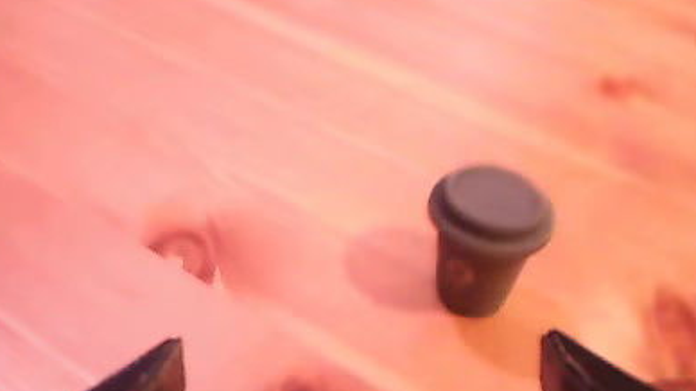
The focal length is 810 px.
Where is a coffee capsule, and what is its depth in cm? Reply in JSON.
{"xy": [488, 241], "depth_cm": 22.7}
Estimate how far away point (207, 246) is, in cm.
27.1
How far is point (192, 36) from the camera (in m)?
0.37
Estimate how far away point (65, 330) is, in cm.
24.1
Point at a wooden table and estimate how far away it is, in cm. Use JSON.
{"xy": [17, 65], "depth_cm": 34.5}
